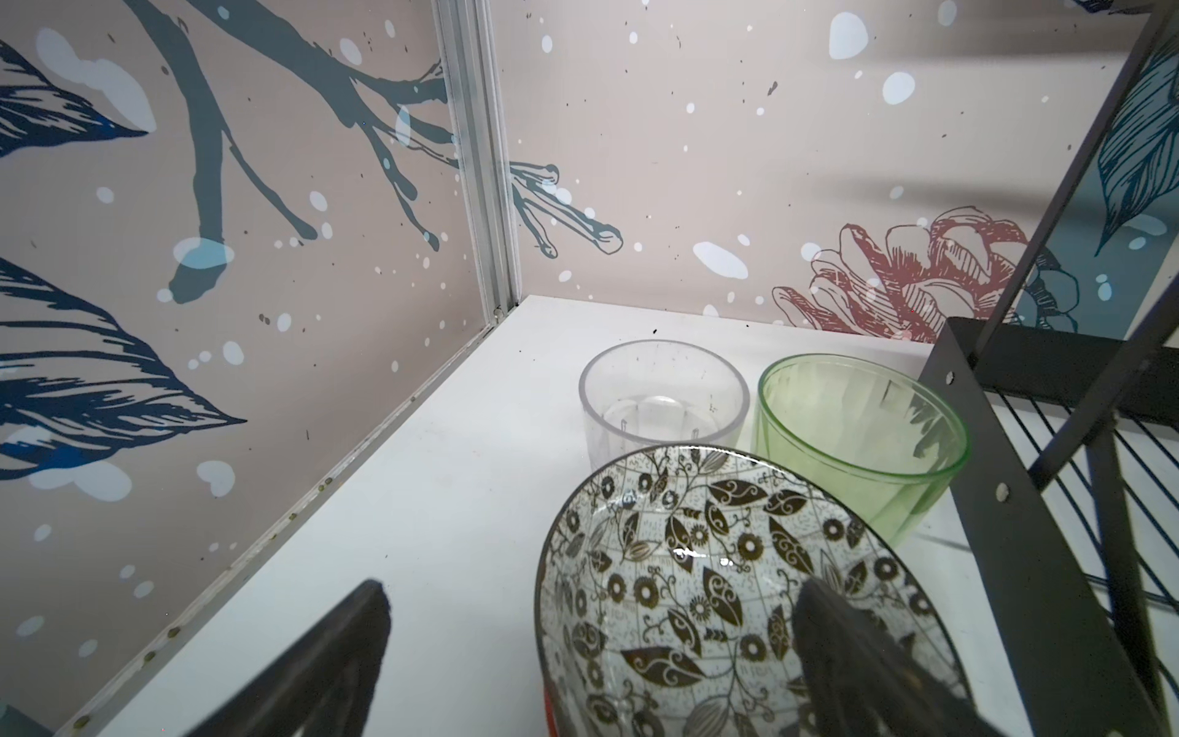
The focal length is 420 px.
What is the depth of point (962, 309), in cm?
41.6
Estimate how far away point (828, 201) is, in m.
0.411
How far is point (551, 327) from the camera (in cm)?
45.1
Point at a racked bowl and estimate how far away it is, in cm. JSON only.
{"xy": [685, 546], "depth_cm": 17.3}
